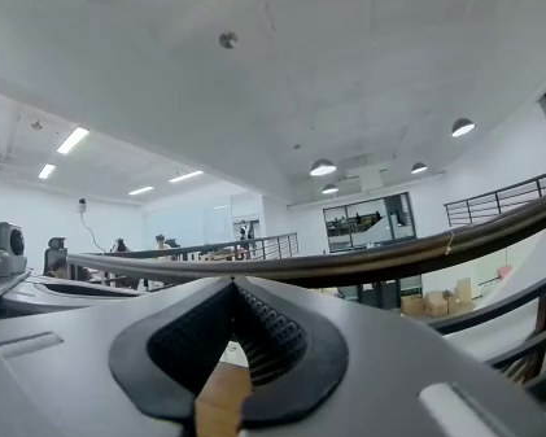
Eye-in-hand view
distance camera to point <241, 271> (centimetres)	54.1
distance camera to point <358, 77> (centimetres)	282.1
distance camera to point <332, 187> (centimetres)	612.2
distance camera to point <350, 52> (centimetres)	229.8
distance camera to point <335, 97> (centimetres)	330.5
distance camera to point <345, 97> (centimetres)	332.5
